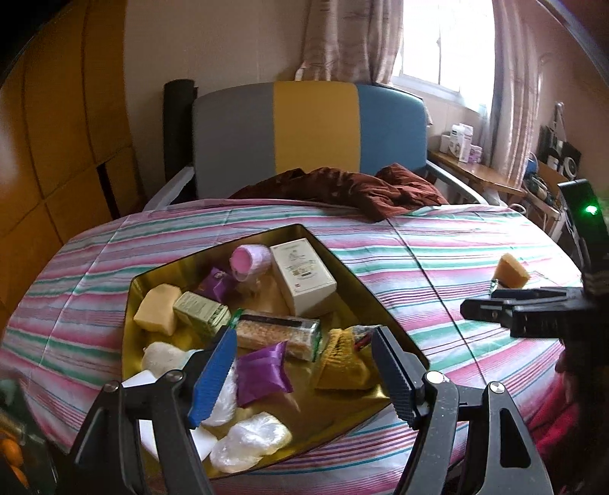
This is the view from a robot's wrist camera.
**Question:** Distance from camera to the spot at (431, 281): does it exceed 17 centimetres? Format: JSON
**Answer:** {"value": true}

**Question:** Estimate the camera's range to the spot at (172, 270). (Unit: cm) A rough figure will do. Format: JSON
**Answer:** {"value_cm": 30}

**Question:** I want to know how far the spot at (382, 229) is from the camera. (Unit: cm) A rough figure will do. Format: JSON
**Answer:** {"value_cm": 45}

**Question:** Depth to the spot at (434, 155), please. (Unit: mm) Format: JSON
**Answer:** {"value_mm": 1119}

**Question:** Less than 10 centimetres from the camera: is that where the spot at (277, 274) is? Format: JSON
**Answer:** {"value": false}

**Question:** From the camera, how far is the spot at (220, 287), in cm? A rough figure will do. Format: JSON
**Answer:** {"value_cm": 29}

